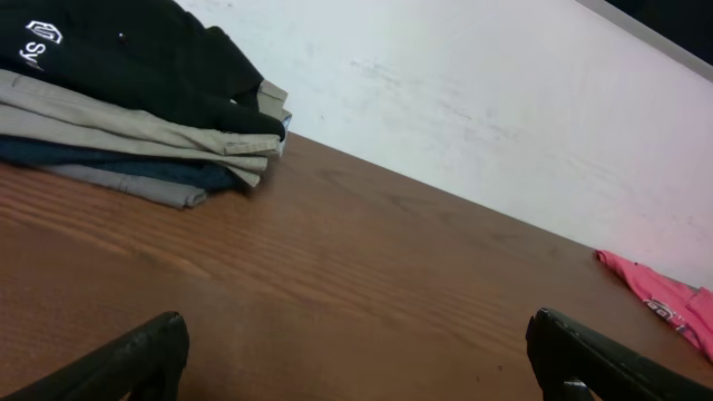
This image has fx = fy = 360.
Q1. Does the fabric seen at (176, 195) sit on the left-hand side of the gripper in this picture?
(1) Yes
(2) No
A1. 1

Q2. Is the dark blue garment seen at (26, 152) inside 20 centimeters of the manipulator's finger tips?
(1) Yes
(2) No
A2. 2

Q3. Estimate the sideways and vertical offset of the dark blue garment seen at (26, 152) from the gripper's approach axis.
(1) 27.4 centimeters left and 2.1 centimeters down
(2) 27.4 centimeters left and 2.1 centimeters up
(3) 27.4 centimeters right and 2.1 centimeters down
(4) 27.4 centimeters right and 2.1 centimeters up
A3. 1

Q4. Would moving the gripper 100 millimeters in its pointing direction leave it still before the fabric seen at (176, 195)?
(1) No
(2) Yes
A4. 2

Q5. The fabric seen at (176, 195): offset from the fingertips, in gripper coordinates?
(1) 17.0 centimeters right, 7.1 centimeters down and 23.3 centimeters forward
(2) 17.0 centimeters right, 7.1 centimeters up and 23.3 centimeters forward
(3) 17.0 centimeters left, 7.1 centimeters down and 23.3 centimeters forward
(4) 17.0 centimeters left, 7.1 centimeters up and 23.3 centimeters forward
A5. 3

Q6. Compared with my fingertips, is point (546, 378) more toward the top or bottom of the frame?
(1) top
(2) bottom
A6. 2

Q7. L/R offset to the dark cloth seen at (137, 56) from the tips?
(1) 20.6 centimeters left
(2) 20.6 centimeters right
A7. 1

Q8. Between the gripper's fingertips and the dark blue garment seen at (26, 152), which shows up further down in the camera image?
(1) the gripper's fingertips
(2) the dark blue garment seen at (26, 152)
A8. 1

